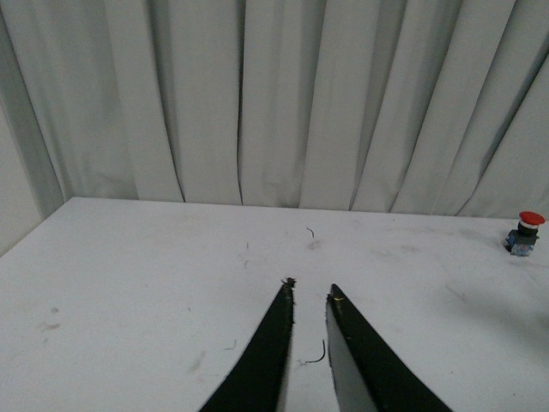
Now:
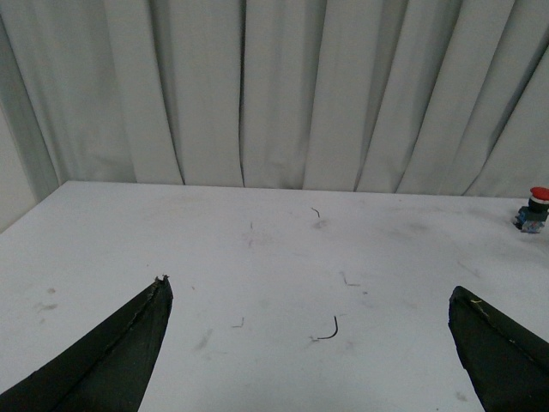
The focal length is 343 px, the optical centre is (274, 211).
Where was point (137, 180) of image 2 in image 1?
[139, 197]
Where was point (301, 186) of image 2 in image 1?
[297, 205]
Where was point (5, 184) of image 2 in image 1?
[12, 203]
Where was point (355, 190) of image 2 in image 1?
[350, 209]
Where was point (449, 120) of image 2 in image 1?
[441, 145]
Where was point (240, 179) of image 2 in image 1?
[238, 197]
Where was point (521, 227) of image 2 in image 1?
[510, 249]
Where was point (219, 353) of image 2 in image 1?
[211, 375]
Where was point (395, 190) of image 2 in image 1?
[389, 210]
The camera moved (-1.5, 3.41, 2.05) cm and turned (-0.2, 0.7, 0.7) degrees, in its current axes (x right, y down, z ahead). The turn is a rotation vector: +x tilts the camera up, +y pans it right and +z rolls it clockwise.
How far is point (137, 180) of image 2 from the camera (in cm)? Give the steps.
Match in image 1: (139, 197)
Lens distortion: small
Corrected for the turn = (139, 197) rotated by (0.2, -0.7, -0.7) degrees = (134, 197)
Parallax in y = 197 − 180 = 17 px
Pixels from centre = 197 − 211 = -14 px
Depth = (focal length × move down − pixels from centre × move ahead) / parallax = (343 × 3.41 − (-14) × 2.05) / 17 = (1169.63 − (-28.7)) / 17 = 1198.33 / 17 = 70.5 cm
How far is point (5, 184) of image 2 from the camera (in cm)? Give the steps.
Match in image 1: (12, 203)
Lens distortion: small
Corrected for the turn = (12, 203) rotated by (0.2, -0.7, -0.7) degrees = (5, 205)
Parallax in y = 205 − 184 = 21 px
Pixels from centre = 205 − 211 = -6 px
Depth = (focal length × move down − pixels from centre × move ahead) / parallax = (343 × 3.41 − (-6) × 2.05) / 21 = (1169.63 − (-12.3)) / 21 = 1181.93 / 21 = 56.3 cm
